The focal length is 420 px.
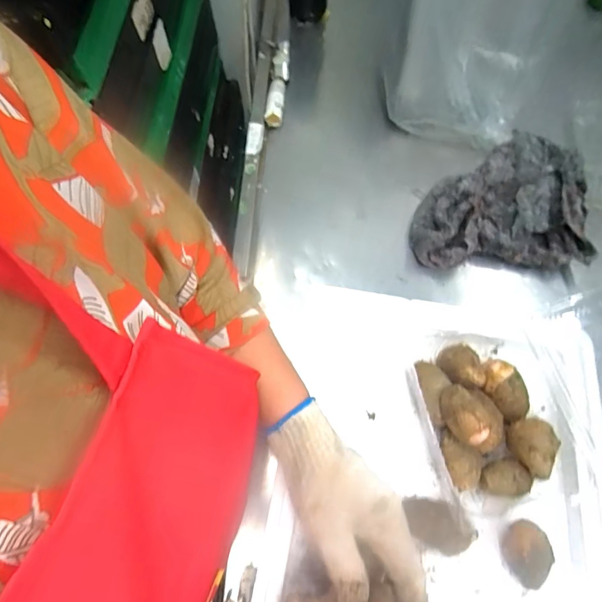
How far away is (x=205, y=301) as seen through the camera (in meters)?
0.332

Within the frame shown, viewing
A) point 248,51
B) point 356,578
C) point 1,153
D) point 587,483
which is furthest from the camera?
point 248,51

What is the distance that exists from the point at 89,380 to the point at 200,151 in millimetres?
516

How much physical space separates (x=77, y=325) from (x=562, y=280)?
55.1 cm

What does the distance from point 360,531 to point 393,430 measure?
0.487 feet

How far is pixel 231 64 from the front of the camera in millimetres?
742

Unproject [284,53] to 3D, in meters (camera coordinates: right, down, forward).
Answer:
(-0.027, -0.406, 0.689)

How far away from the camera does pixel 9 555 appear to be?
154 mm

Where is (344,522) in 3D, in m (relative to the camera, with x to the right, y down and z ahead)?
(0.030, 0.155, 0.294)

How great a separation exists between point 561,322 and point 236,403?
35.7cm

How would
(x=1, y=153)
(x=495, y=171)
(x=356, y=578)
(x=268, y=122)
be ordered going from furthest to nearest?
1. (x=268, y=122)
2. (x=495, y=171)
3. (x=356, y=578)
4. (x=1, y=153)

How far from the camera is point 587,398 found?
0.402 metres

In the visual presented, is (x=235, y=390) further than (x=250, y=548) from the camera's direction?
No

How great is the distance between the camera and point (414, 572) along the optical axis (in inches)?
11.12

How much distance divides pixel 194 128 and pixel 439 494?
55.5 cm

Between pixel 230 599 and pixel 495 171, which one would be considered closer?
pixel 230 599

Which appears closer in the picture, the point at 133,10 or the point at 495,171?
the point at 133,10

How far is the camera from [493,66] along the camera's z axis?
0.547m

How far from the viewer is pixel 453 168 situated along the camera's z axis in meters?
0.608

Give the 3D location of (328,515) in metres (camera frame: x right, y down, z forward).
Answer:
(0.019, 0.150, 0.294)

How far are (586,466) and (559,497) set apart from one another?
0.042m

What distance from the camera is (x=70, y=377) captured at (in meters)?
0.172

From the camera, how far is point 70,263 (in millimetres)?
178
